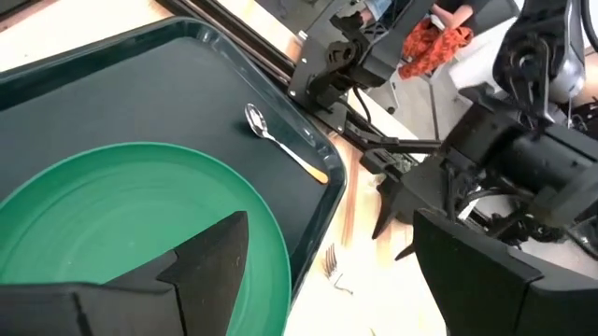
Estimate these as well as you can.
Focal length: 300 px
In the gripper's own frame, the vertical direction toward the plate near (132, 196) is down.
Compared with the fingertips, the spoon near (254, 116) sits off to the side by 3.1 in left.
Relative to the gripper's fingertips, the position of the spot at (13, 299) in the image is lower.
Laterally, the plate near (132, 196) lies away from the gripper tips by 6.9 in left.
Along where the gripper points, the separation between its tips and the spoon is 13.5 in.
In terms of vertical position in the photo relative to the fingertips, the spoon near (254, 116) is further up.
